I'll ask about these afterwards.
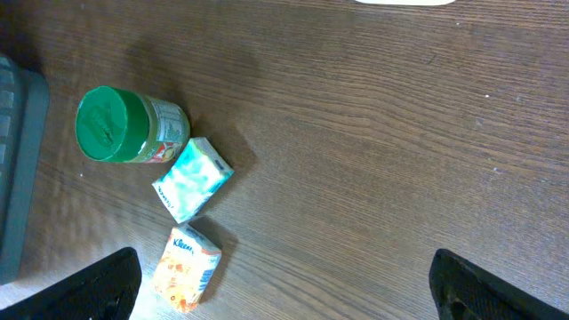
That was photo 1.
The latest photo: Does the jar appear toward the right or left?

left

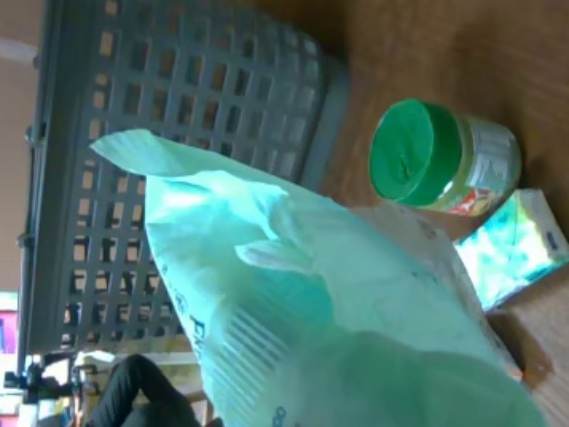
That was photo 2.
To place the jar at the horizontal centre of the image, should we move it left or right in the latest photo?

left

